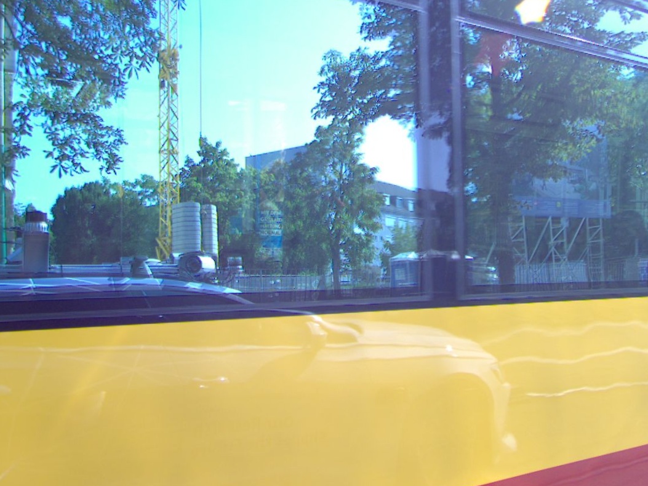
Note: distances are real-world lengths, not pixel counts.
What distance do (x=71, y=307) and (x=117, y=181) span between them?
2.34m

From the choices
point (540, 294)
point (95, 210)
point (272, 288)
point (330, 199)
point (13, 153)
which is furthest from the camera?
point (13, 153)

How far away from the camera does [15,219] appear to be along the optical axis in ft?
12.1

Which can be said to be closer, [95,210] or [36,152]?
[95,210]

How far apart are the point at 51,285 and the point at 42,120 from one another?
101 cm

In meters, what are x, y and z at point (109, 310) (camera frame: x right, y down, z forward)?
(-1.11, 0.34, 3.07)

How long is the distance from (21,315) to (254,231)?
2.10m

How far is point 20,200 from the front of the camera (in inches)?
144

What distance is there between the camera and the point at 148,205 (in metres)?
1.62

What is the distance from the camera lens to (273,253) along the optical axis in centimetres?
229

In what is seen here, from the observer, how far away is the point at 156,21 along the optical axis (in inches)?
65.1

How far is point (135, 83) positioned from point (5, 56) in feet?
8.28

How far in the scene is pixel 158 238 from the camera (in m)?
1.63

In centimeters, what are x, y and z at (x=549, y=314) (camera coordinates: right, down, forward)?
(87, 27, 243)

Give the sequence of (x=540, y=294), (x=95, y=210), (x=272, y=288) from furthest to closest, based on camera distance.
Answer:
(x=540, y=294)
(x=272, y=288)
(x=95, y=210)

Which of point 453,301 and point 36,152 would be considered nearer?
point 453,301

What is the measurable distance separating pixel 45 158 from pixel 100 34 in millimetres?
2619

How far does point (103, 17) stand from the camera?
151cm

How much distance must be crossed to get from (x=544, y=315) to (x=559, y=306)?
9 cm

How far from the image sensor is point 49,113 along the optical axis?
3.60m

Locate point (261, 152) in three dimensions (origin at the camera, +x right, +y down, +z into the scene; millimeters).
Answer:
(-483, -667, 4637)

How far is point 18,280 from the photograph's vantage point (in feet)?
12.0

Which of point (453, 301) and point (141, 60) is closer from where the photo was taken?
point (141, 60)
